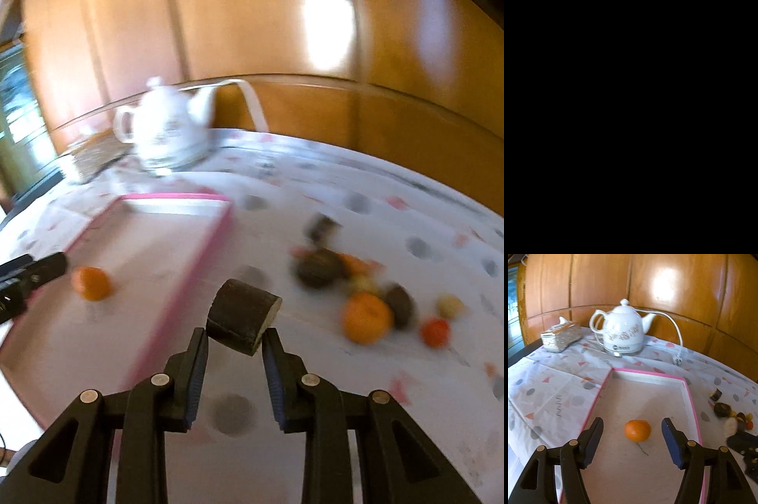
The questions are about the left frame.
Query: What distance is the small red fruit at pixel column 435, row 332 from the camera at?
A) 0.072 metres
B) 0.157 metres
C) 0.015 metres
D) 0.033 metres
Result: B) 0.157 metres
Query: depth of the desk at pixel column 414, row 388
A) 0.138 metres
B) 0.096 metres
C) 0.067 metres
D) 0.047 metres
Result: A) 0.138 metres
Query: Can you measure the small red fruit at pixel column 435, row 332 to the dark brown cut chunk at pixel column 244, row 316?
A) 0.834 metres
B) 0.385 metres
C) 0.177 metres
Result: C) 0.177 metres
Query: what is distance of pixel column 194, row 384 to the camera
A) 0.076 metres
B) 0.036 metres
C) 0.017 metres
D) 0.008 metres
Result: A) 0.076 metres
